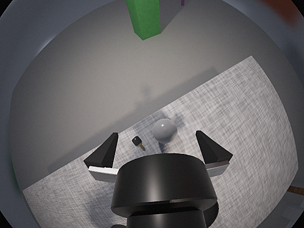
### What's the distance from my viewpoint to the ball at x=165, y=131? Give it in inches.
The z-distance from the camera to the ball at x=165, y=131 is 8.8 in.

### What's the distance from my viewpoint to the key at x=138, y=142? Give it in inches.
The z-distance from the camera to the key at x=138, y=142 is 10.8 in.

### What's the distance from my viewpoint to the point at x=70, y=130? Give it in inches.
The z-distance from the camera to the point at x=70, y=130 is 48.1 in.

### What's the distance from my viewpoint to the point at x=130, y=109? Give it in inches.
The z-distance from the camera to the point at x=130, y=109 is 47.7 in.

### What's the distance from my viewpoint to the point at x=124, y=78? Give it in inches.
The z-distance from the camera to the point at x=124, y=78 is 51.7 in.

### What's the distance from my viewpoint to the point at x=61, y=134? Give it in inches.
The z-distance from the camera to the point at x=61, y=134 is 48.2 in.

